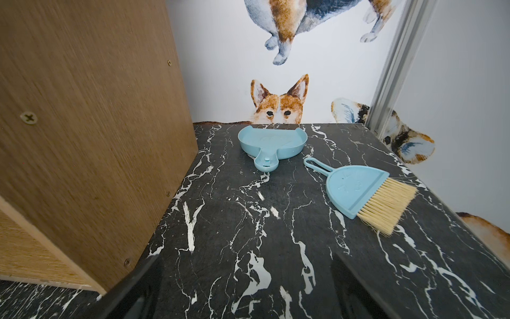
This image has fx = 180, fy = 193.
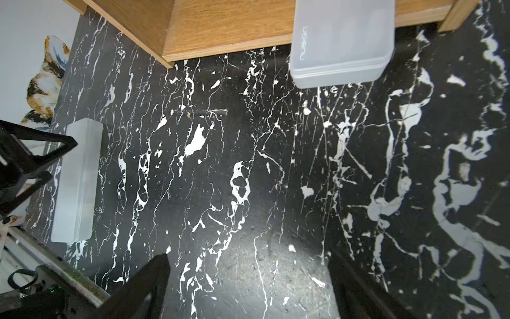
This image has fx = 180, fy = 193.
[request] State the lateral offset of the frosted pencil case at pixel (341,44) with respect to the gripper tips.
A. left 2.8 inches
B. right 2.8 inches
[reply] B.
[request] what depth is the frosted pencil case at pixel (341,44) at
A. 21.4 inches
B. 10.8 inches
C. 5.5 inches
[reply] C.
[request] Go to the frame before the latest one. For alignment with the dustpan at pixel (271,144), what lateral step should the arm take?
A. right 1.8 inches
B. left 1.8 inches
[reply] A.
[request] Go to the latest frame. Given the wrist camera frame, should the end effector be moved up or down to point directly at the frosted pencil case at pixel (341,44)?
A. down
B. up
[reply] B.
